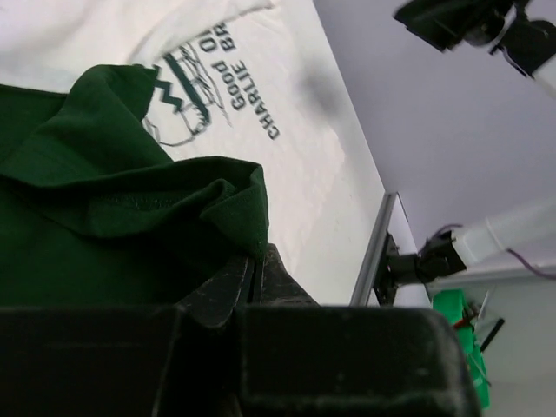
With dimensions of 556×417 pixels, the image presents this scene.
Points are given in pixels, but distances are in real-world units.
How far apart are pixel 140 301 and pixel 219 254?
89mm

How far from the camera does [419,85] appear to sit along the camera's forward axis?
30.78 inches

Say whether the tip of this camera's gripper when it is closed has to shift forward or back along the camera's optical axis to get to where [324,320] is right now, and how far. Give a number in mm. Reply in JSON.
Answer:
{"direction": "back", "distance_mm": 116}

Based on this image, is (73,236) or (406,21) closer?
(73,236)

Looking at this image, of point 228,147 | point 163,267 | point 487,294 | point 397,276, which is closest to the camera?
point 163,267

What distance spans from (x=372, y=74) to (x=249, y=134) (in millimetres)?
539

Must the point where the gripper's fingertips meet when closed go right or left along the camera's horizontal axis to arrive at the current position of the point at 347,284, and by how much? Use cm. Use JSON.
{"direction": "right", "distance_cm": 12.6}

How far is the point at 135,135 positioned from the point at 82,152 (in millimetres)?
32

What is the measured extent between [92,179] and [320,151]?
0.424 meters

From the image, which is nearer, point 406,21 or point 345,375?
point 345,375

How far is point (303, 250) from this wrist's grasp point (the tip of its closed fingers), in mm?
306

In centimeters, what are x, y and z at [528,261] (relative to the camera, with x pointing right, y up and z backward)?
(67.6, -12.9, -88.6)

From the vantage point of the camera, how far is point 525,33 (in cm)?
46.5

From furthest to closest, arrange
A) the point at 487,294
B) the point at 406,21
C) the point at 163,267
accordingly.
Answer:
1. the point at 487,294
2. the point at 406,21
3. the point at 163,267

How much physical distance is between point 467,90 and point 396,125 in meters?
0.166

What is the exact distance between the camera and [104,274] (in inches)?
8.33

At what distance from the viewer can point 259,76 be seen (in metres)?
0.453

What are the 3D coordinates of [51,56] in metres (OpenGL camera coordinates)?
(-0.145, 0.103, -0.222)

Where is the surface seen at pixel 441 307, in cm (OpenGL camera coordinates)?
(50.0, -27.9, -99.3)

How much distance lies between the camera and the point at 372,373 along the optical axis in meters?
0.031

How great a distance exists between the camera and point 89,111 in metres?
0.204

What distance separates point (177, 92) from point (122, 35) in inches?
2.50

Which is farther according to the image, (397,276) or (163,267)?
(397,276)

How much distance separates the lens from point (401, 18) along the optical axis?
1.432 feet

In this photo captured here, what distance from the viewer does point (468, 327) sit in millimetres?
1004

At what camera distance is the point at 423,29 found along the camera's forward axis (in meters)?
0.438

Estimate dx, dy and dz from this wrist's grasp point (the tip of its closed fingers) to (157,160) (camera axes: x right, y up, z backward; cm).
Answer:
(-6.6, 4.9, -6.5)
